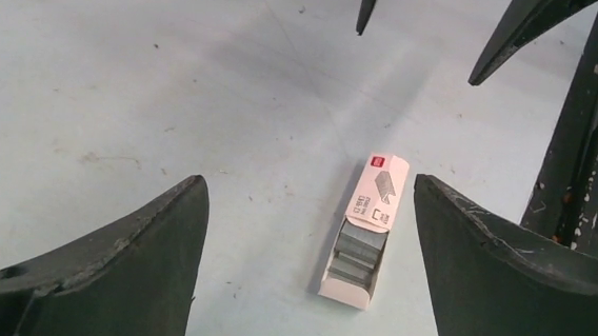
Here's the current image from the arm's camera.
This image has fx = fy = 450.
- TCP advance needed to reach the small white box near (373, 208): 6.0 cm
